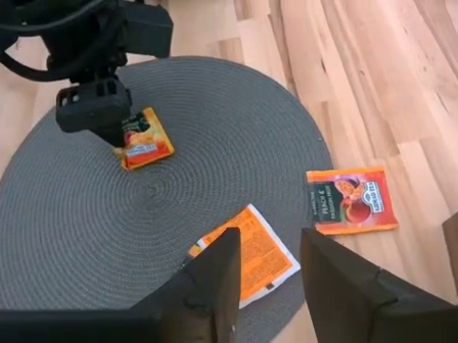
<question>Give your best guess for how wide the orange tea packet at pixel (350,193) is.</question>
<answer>The breadth of the orange tea packet at pixel (350,193) is about 7.3 cm.</answer>
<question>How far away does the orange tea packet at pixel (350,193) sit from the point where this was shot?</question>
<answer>The z-distance from the camera to the orange tea packet at pixel (350,193) is 31.9 cm.</answer>
